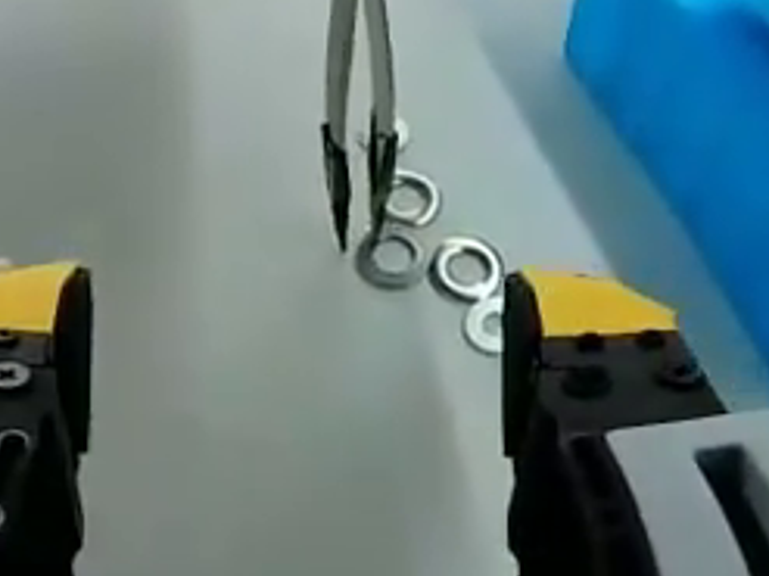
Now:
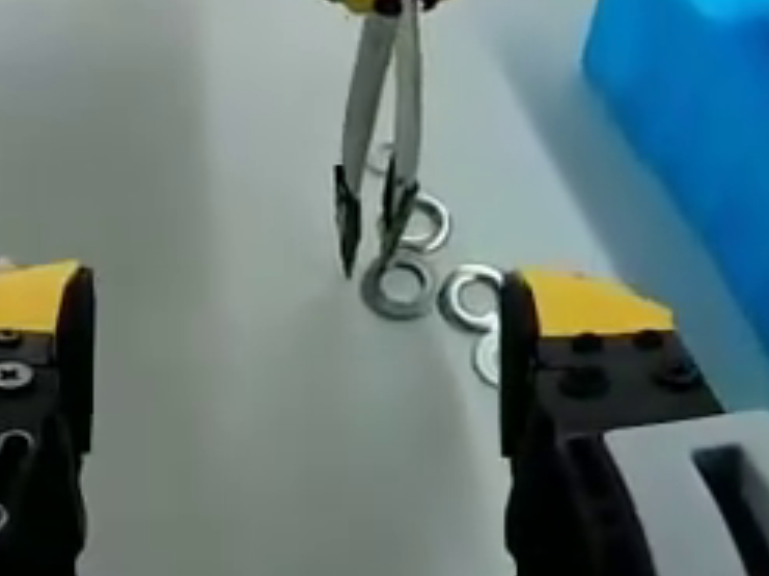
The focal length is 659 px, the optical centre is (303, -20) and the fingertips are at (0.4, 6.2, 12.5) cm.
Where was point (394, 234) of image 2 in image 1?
[381, 200]
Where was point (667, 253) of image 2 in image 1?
[648, 232]
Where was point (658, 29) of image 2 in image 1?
[636, 19]
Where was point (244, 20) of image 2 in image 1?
[229, 9]
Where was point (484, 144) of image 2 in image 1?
[473, 129]
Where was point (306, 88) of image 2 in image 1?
[289, 72]
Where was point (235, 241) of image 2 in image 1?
[229, 221]
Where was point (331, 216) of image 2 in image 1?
[321, 180]
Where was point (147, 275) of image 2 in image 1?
[143, 266]
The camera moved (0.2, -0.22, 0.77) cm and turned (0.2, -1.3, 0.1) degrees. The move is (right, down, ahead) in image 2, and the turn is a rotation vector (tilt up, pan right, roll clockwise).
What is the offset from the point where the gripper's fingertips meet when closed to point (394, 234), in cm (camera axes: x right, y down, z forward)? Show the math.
Same point in image 1: (381, 200)
Lens distortion: too large to triangulate
Depth ≈ 13.8 cm
Right of the camera ≈ 2.0 cm
Down from the camera ≈ 5.7 cm
From the fingertips = (right, down, depth) - fingertips = (2.0, 5.7, 13.8) - (0.4, 6.2, 12.5) = (1.6, -0.5, 1.3) cm
Between the fingers? maybe
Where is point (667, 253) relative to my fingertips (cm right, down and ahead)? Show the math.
Same point in image 1: (648, 232)
Lens distortion: too large to triangulate
Depth ≈ 14.9 cm
Right of the camera ≈ 10.0 cm
Down from the camera ≈ 7.5 cm
From the fingertips = (right, down, depth) - fingertips = (10.0, 7.5, 14.9) - (0.4, 6.2, 12.5) = (9.6, 1.3, 2.4) cm
Between the fingers? no
